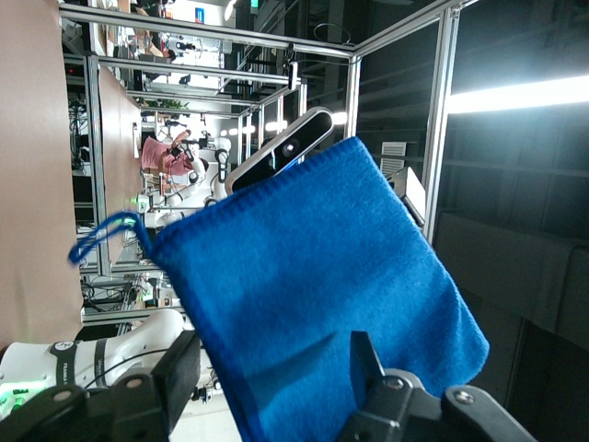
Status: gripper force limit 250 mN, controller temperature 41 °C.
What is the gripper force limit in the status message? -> The gripper force limit is 250 mN.
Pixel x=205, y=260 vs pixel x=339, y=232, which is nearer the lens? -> It's pixel x=205, y=260.
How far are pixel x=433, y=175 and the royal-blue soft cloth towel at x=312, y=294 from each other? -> Just about 977mm.
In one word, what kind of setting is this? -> Lab
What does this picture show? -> A blue cloth with a hanging loop is held up near a gripper's black fingers, with metal frames and white robot arms in the background.
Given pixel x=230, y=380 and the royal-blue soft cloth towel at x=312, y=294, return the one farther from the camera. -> I'd go with the royal-blue soft cloth towel at x=312, y=294.
